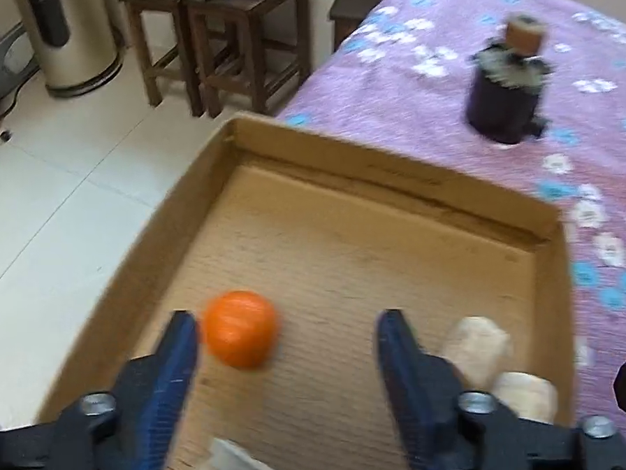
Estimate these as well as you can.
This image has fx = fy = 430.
Horizontally in the image, the box seen at (378, 164) is, relative to the orange seen at (239, 328), to the right.
Considering only the image's vertical axis, the way the orange seen at (239, 328) lies from the box seen at (378, 164) is down.
